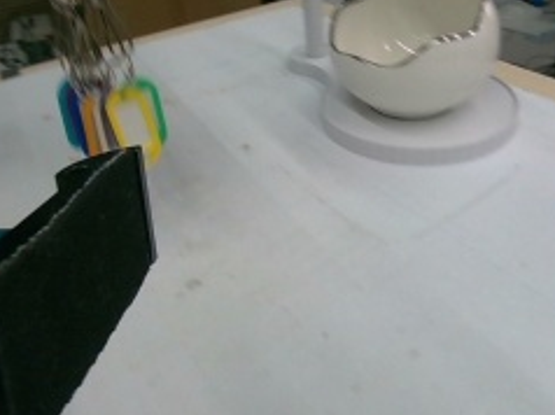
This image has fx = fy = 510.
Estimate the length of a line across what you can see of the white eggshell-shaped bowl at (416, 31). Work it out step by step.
Real size: about 12.8 cm
Edge pixels: (332, 44), (497, 44)
Size in pixels = 497 - 332 = 165 px
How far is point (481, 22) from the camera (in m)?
0.357
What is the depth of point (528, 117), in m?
0.426
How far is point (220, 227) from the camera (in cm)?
32.7
